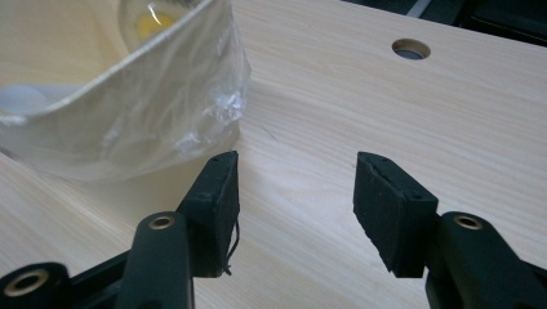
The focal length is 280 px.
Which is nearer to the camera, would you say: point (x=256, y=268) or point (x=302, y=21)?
Point (x=256, y=268)
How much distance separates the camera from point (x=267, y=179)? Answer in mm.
About 258 mm
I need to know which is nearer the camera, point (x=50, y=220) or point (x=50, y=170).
Point (x=50, y=170)
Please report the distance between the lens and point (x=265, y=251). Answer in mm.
About 219 mm
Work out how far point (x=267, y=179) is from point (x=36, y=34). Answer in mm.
About 221 mm
